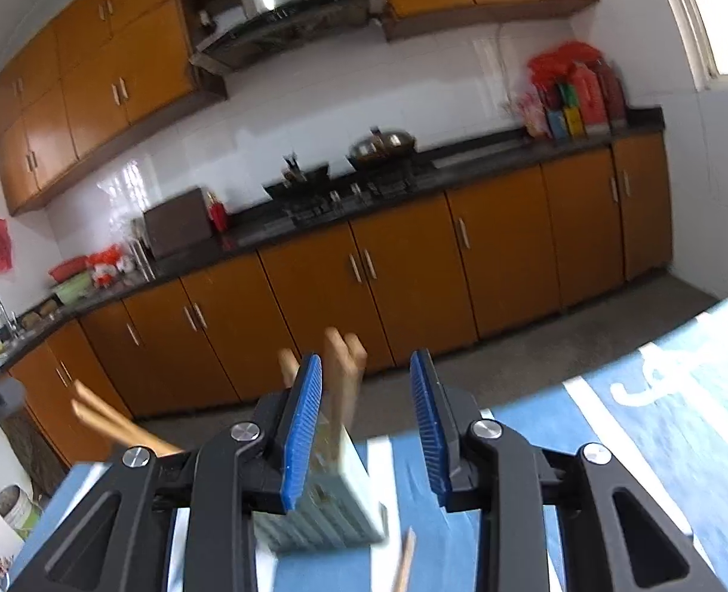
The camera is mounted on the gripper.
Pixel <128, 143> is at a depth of 163 cm.
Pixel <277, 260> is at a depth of 143 cm.
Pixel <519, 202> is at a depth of 134 cm.
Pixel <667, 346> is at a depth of 39 cm.
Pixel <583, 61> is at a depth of 132 cm.
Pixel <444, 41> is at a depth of 158 cm.
